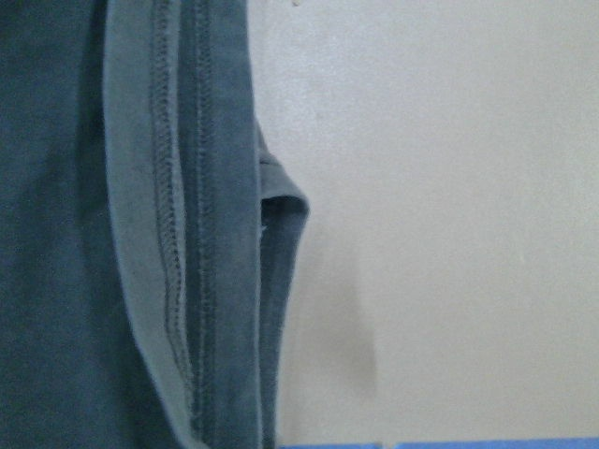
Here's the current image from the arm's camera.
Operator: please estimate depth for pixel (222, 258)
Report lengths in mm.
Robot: 154 millimetres
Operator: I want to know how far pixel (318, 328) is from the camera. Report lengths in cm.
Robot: 17.6 centimetres
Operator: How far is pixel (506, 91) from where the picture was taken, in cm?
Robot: 22.6 centimetres
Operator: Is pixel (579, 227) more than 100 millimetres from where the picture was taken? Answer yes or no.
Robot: yes
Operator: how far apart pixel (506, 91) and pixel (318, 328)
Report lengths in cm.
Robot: 15.9 centimetres
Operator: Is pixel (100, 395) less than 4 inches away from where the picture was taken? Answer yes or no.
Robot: no
